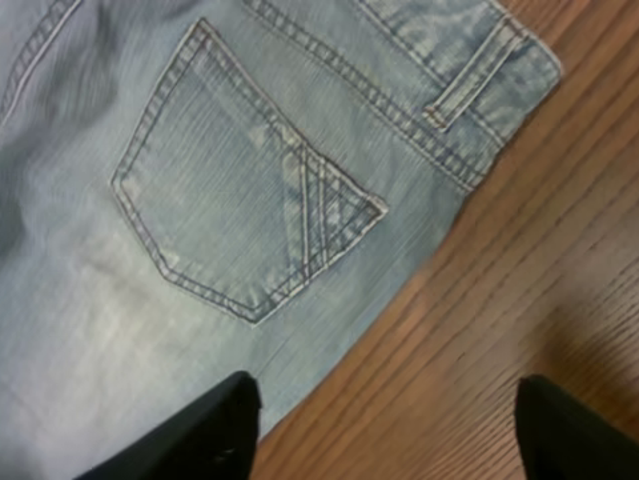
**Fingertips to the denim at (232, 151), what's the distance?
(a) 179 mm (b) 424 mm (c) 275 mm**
a

